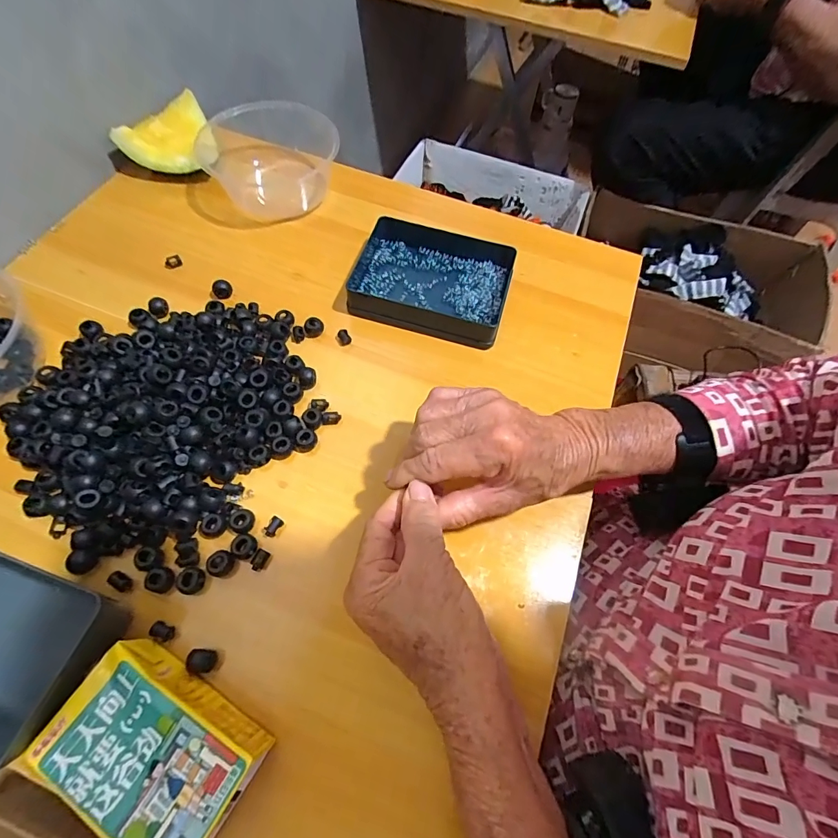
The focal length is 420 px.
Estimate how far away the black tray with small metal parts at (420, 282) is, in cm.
41.1
